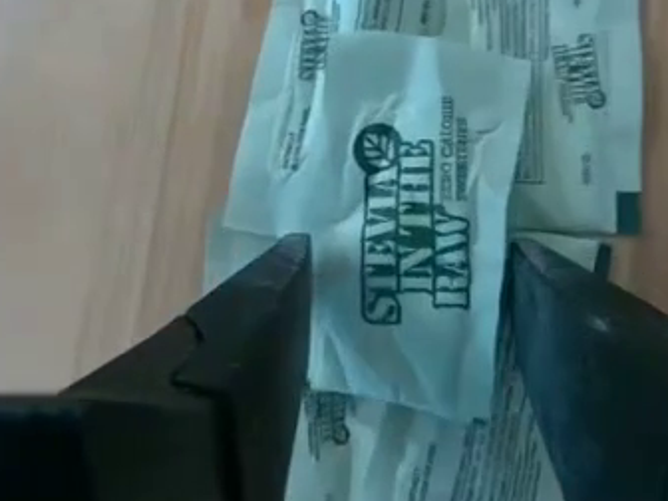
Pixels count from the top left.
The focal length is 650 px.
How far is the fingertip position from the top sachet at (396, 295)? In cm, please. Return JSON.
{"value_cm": 0.5}
